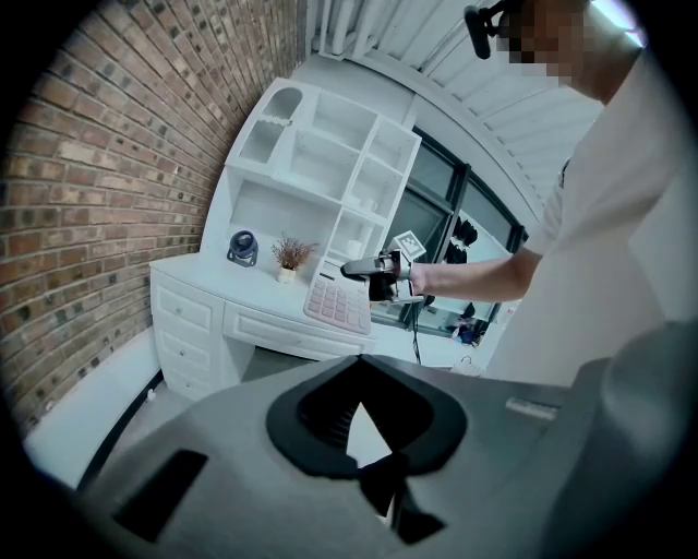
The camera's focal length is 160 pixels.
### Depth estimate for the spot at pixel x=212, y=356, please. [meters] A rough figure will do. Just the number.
0.5

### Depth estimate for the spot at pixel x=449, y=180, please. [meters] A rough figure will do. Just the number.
1.7

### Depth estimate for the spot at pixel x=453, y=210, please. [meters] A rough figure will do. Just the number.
1.6

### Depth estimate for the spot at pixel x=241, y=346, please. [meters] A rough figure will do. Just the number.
0.8

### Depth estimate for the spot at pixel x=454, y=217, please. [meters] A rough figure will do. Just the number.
1.7

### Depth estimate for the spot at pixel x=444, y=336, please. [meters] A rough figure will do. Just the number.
2.1

